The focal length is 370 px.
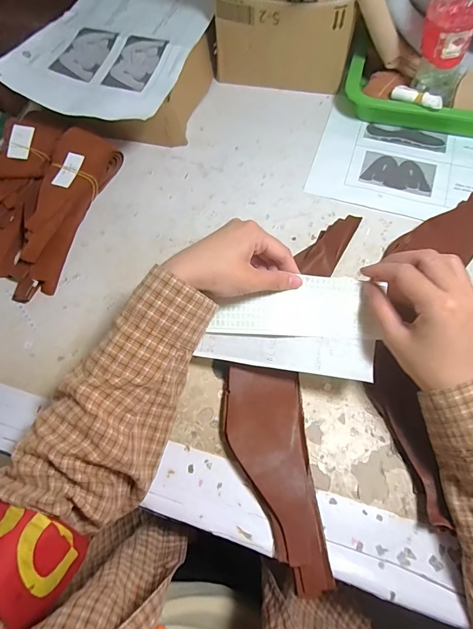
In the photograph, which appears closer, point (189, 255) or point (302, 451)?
point (189, 255)

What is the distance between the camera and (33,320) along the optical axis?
40.6cm

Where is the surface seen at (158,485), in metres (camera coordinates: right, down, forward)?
(-0.071, 0.155, 0.333)

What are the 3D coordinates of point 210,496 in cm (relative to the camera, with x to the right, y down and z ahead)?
(-2.4, 16.2, 32.9)

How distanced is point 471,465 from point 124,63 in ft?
1.884

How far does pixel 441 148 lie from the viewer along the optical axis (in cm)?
49.7

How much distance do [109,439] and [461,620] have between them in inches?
12.02

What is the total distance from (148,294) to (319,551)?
25.0cm

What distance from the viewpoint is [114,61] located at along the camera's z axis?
47.4 cm

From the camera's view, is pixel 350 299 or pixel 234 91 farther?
pixel 234 91

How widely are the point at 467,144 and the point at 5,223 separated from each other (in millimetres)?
599

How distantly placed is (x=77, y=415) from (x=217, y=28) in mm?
518

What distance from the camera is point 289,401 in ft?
1.141

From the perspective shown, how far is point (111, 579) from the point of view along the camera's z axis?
0.869 feet

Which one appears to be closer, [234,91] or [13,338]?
[13,338]

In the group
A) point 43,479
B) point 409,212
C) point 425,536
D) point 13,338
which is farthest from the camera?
point 409,212

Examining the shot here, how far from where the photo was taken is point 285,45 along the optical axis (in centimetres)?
48.7

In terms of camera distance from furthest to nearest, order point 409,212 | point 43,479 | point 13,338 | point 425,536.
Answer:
point 409,212, point 13,338, point 425,536, point 43,479

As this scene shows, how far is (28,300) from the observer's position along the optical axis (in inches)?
16.38

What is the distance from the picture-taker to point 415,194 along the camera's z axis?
1.539ft

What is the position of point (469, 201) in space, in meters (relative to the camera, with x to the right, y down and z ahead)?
(0.284, -0.138, 0.459)

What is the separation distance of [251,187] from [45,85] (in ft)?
0.930

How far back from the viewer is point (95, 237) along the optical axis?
0.448m
